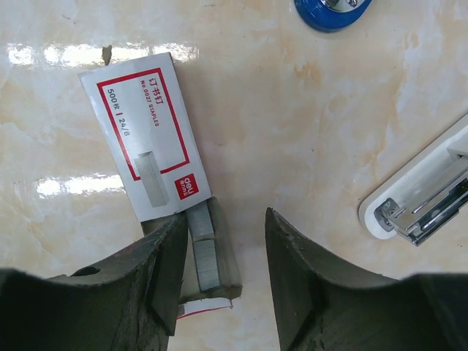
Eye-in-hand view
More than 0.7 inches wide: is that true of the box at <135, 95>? yes
